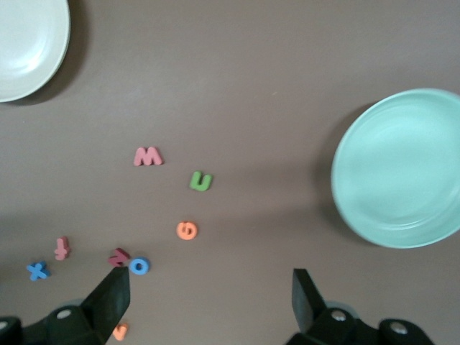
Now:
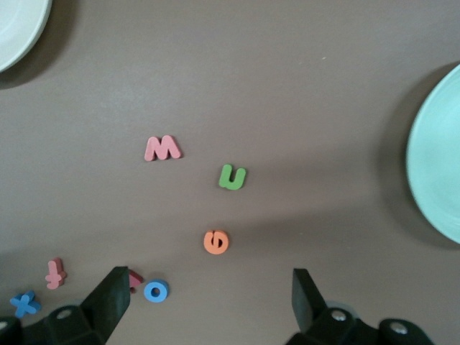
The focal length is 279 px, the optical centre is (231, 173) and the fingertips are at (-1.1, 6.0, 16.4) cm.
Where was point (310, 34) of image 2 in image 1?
[264, 74]
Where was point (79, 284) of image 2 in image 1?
[80, 259]
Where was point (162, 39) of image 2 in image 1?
[151, 73]
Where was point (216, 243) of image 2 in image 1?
[187, 231]
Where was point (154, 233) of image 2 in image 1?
[139, 221]
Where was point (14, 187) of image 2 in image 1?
[32, 180]
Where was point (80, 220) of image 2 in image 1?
[82, 208]
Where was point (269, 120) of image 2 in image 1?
[231, 138]
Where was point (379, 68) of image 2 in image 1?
[317, 103]
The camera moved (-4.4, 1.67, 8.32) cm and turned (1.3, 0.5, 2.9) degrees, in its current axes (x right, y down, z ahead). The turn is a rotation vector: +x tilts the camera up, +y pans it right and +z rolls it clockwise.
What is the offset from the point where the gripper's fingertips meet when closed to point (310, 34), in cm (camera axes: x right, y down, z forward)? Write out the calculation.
In image 1: (264, 74)
Lens distortion: small
Corrected for the turn = (264, 74) rotated by (-1.3, -0.5, -2.9) degrees = (256, 80)
Parallax in x = 256 - 310 = -54 px
Pixels from centre = 256 - 231 = 25 px
Depth = (focal length * move right - pixels from centre * move ahead) / parallax = (279 * (-4.4) - 25 * 8.32) / (-54) = (-1227.6 - 208) / (-54) = -1435.6 / (-54) = 26.6 cm
Right of the camera = (x - centre x) * depth / focal length = (310 - 231) * 26.6 / 279 = 7.5 cm
Down from the camera = (y - centre y) * depth / focal length = (34 - 173) * 26.6 / 279 = -13.3 cm
From the fingertips = (right, down, depth) - fingertips = (7.5, -13.3, 26.6) - (-1.1, 6.0, 16.4) = (8.6, -19.3, 10.2) cm
Would the fingertips close on that exact spot? no
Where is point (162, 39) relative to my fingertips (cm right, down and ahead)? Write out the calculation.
In image 1: (151, 73)
Lens distortion: small
Corrected for the turn = (151, 73) rotated by (-1.3, -0.5, -2.9) degrees = (144, 84)
Parallax in y = 84 - 39 = 45 px
Pixels from centre = 84 - 173 = -89 px
Depth = (focal length * move down - pixels from centre * move ahead) / parallax = (279 * 1.67 - (-89) * 8.32) / 45 = (465.93 - (-740.48)) / 45 = 1206.41 / 45 = 26.8 cm
Right of the camera = (x - centre x) * depth / focal length = (162 - 231) * 26.8 / 279 = -6.6 cm
Down from the camera = (y - centre y) * depth / focal length = (39 - 173) * 26.8 / 279 = -12.9 cm
From the fingertips = (right, down, depth) - fingertips = (-6.6, -12.9, 26.8) - (-1.1, 6.0, 16.4) = (-5.5, -18.9, 10.4) cm
Would the fingertips close on that exact spot? no
